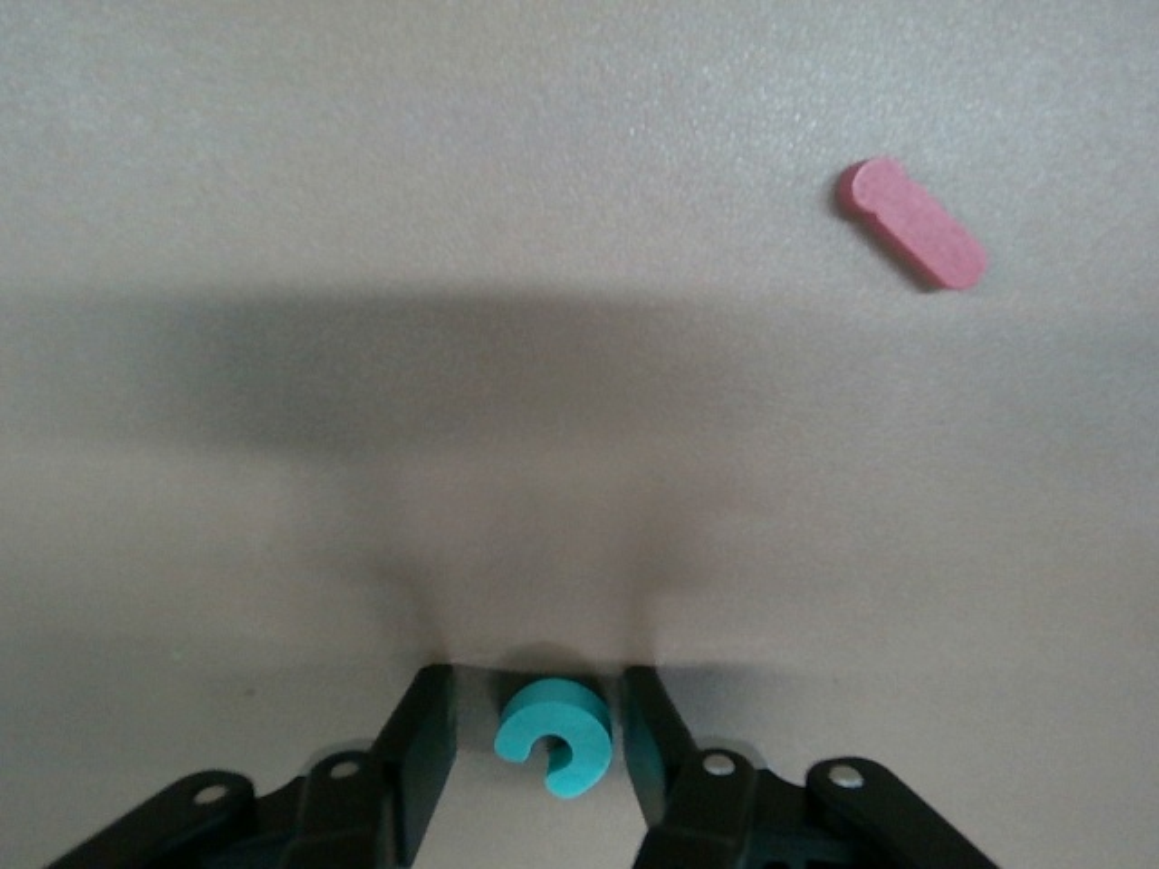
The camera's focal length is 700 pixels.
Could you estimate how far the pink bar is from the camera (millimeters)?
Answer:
Its depth is about 119 millimeters.
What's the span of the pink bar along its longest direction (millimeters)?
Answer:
Approximately 31 millimeters.
